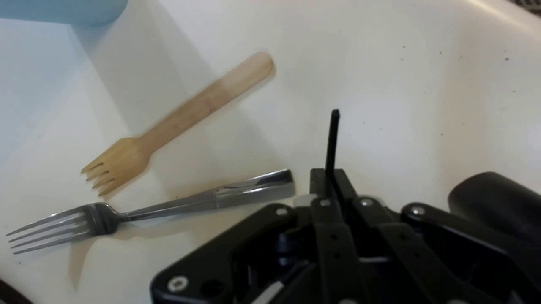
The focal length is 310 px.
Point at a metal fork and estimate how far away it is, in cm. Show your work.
Pixel: (168, 206)
Edges: (10, 239), (292, 178)
Size in pixels = sqrt((292 - 10)**2 + (239 - 178)**2) = 289 px
Actual size ~ 21.6 cm
Distance = focal length * actual size / size in pixels = 310 * 21.6 / 289 = 23.2 cm
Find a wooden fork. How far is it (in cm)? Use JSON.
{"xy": [186, 118], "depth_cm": 20.6}
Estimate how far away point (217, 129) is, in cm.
20.7
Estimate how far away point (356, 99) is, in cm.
19.4
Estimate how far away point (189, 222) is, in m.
0.221
